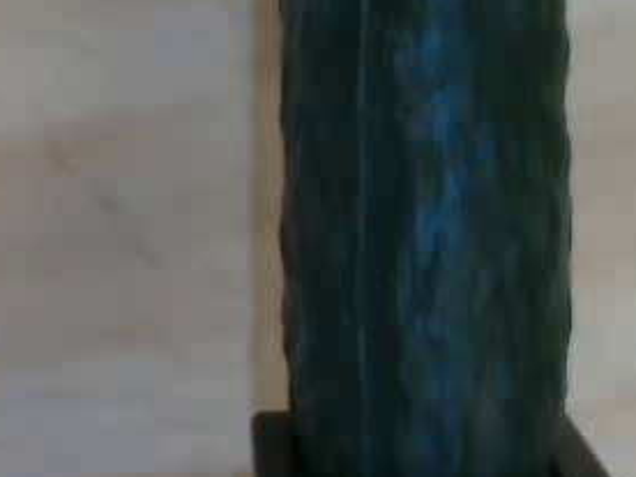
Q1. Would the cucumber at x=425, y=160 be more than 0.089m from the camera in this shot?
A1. Yep.

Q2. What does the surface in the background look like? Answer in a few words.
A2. Pale, wood-like surface

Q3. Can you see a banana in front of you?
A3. No, there is no banana in view.

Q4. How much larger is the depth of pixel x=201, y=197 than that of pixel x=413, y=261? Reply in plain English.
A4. Something like 0.136m.

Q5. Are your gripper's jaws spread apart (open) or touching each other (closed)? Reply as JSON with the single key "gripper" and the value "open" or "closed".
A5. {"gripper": "open"}

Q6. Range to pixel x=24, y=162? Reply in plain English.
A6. 0.290m or so.

